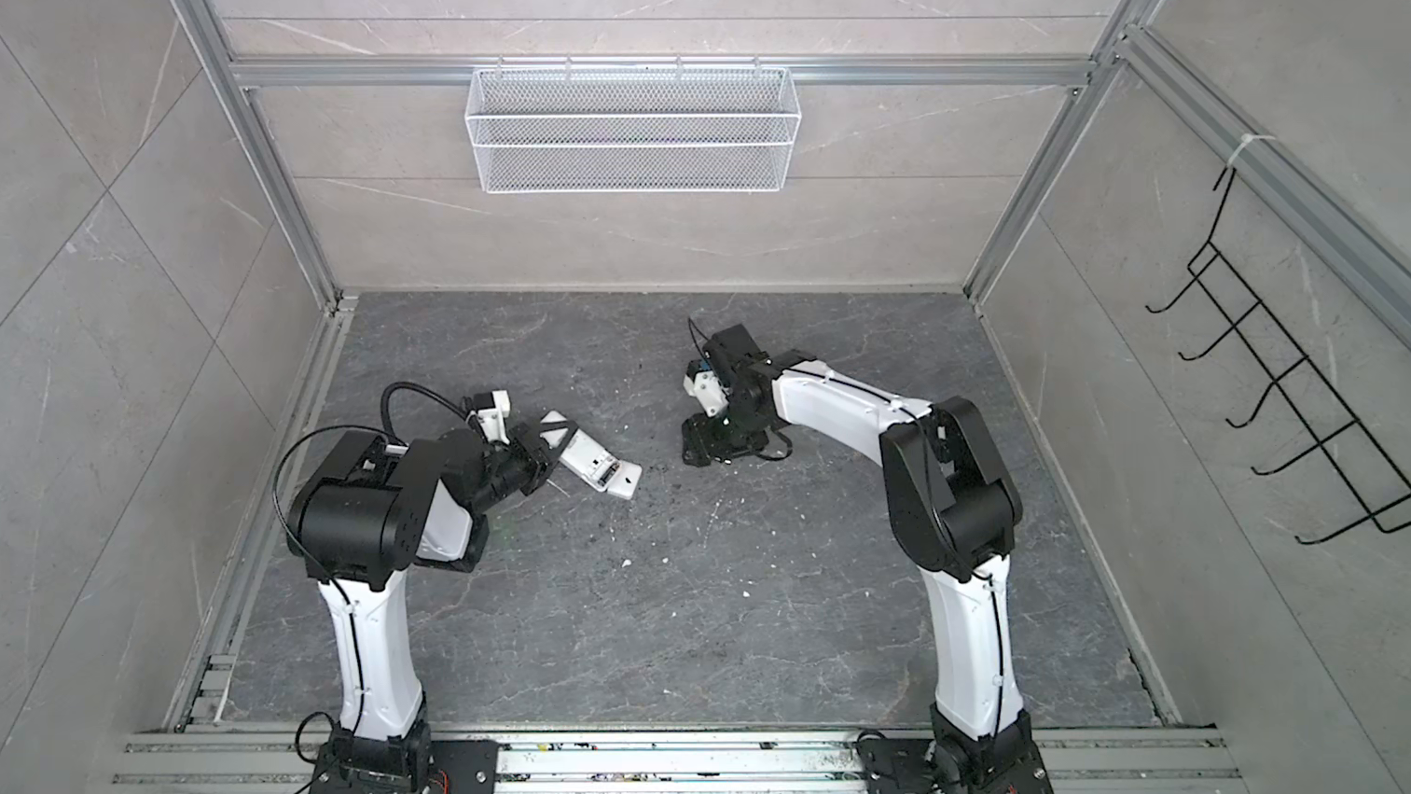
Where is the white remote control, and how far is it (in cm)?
(586, 455), 94.1 cm
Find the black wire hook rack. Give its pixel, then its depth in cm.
(1214, 271), 78.1 cm
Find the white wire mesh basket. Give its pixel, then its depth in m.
(738, 136), 0.899 m
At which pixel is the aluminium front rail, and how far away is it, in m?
(684, 780), 0.761 m
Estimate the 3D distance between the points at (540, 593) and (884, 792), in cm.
45.0
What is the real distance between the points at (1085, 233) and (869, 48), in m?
0.43
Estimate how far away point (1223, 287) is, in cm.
76.6
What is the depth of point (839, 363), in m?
1.13
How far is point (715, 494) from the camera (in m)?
0.98
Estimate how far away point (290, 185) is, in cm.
108.0
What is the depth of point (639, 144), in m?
0.90
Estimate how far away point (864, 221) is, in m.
1.15
